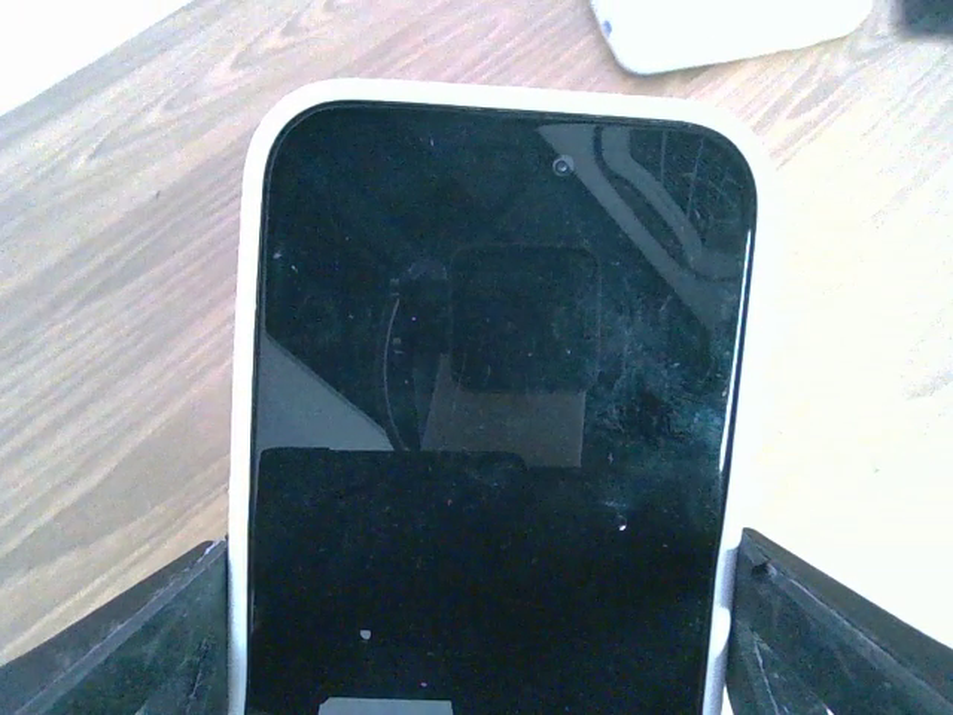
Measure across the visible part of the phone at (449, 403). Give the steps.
Physical size ≈ 7.1 cm
Endpoints: (234, 394), (734, 417)
Size in pixels = √((734 - 234)² + (417 - 394)²) = 501 px
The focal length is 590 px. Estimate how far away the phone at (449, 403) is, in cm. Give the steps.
Depth = focal length · physical size / size in pixels = 590 · 7.1 / 501 = 8.4 cm
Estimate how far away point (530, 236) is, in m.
0.082
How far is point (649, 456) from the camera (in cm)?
8.4
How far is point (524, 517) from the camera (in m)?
0.085
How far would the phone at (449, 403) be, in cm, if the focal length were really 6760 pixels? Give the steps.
Depth = focal length · physical size / size in pixels = 6760 · 7.1 / 501 = 95.8 cm
